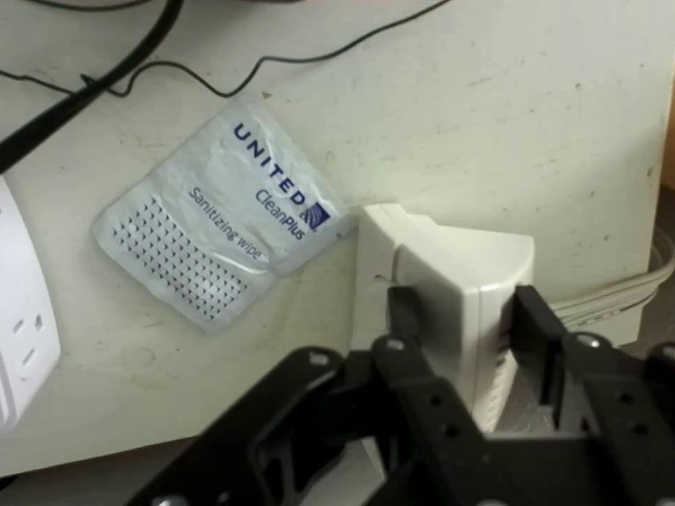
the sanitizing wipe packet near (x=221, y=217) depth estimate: 19.1 cm
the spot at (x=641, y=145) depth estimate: 20.2 cm
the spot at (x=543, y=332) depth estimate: 13.3 cm
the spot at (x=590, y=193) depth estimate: 21.0 cm
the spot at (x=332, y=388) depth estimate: 11.5 cm
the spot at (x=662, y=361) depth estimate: 11.2 cm
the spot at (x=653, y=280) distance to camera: 23.2 cm
